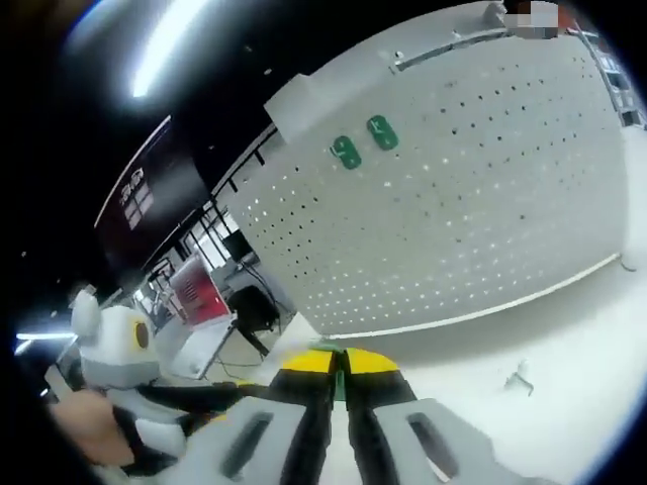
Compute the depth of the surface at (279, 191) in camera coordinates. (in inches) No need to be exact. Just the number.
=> 12
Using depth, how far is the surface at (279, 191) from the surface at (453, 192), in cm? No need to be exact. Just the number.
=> 25
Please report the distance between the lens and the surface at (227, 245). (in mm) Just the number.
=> 2560
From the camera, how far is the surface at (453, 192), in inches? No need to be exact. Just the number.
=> 9
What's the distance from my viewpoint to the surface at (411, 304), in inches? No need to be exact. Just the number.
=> 13
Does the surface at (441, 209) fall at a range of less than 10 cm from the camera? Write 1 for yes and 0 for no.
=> 0
